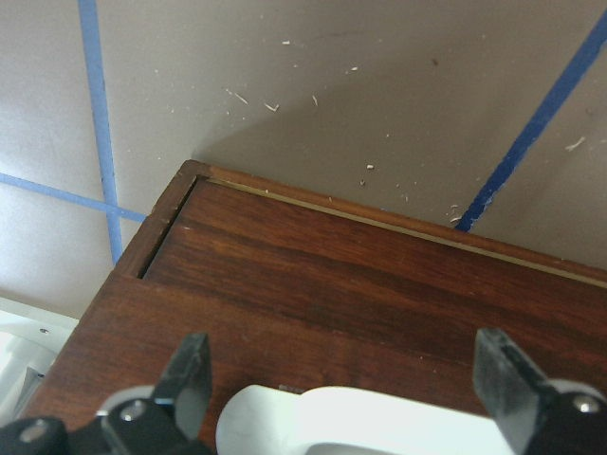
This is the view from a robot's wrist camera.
The handle at 360,422 sits 52 mm from the gripper's fingertips.
